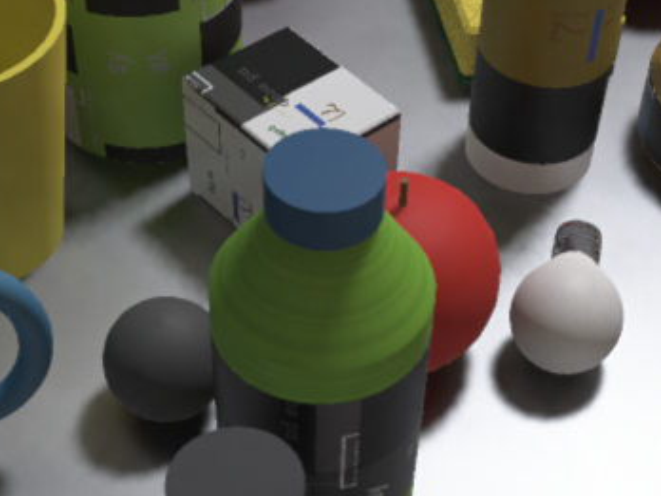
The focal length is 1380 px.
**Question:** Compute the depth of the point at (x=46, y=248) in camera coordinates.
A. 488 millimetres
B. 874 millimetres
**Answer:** A

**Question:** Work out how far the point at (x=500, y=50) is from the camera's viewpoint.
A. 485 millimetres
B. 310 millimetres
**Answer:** A

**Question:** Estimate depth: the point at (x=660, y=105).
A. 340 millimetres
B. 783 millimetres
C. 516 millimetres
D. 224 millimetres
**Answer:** C

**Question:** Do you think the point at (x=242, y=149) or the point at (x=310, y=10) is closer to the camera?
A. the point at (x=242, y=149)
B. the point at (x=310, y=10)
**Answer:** A

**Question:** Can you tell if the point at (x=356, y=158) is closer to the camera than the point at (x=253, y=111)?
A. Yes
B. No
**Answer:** A

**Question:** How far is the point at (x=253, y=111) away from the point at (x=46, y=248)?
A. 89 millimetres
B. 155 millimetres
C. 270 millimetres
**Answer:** A

